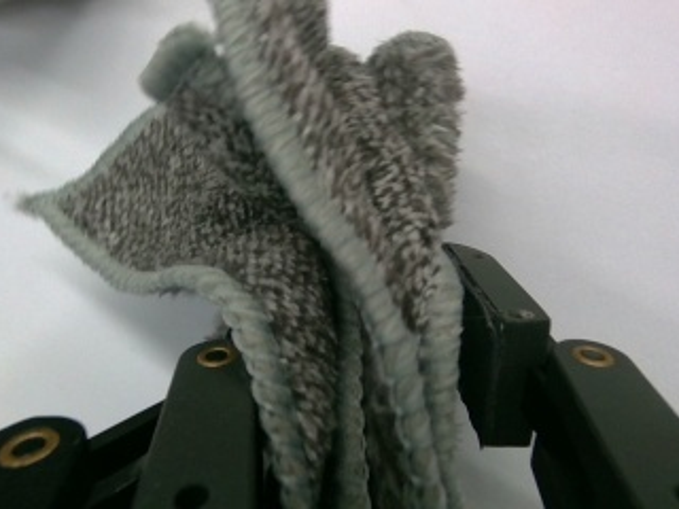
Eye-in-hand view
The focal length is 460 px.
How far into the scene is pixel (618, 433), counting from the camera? It's roughly 5.4 cm from the lens.
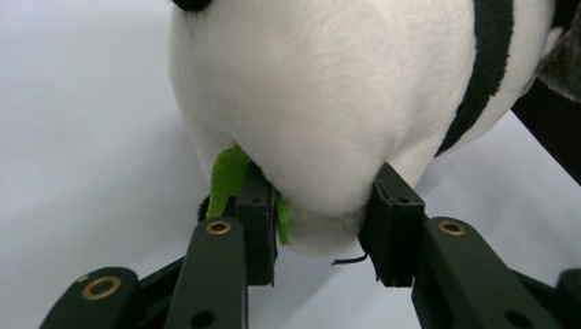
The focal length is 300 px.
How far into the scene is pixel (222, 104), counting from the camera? It's roughly 8.1 cm from the lens.
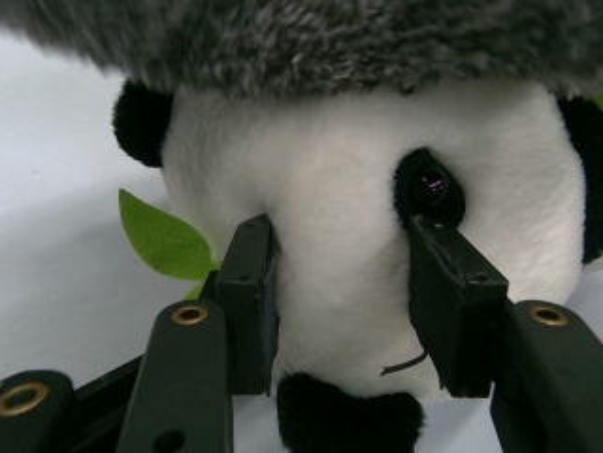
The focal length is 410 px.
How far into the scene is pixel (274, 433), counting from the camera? It's roughly 14.3 cm from the lens.
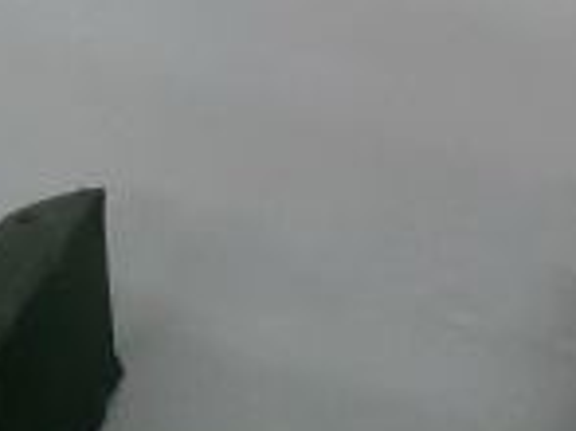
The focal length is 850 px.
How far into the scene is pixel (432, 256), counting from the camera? It's roughly 13.1 cm from the lens.
